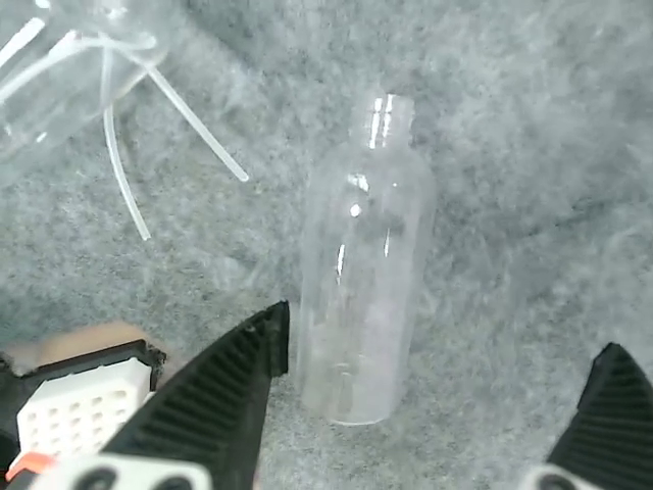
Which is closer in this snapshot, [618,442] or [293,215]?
[618,442]

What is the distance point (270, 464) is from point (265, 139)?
161 mm

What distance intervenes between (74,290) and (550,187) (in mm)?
195

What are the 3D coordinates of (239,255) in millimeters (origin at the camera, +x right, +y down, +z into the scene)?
(-39, 4, 186)

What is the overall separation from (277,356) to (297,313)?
3.02 inches

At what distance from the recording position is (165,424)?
0.287 ft

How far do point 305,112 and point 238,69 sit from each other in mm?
27

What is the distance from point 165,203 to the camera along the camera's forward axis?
0.177m

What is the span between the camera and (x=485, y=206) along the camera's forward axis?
18.0 cm

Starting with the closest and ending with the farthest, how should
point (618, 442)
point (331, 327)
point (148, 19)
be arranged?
point (618, 442)
point (148, 19)
point (331, 327)

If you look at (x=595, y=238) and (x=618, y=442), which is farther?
(x=595, y=238)

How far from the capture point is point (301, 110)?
165 millimetres

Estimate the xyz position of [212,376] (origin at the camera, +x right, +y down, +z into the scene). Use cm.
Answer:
(-2.7, 2.9, 10.1)

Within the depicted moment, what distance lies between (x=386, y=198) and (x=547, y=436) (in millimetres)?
146

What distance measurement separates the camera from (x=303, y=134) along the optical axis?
6.62 inches

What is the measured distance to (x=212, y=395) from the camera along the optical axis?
0.318 feet

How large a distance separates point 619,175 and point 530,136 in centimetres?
3.9

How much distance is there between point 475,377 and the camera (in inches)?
8.28

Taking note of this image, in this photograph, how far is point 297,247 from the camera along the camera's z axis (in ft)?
0.606

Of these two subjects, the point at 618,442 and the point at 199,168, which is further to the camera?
the point at 199,168

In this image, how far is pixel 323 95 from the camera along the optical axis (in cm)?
16.3

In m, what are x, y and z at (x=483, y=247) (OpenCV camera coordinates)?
(0.059, 0.001, 0.186)

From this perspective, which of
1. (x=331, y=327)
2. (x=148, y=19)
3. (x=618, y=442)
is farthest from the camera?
(x=331, y=327)
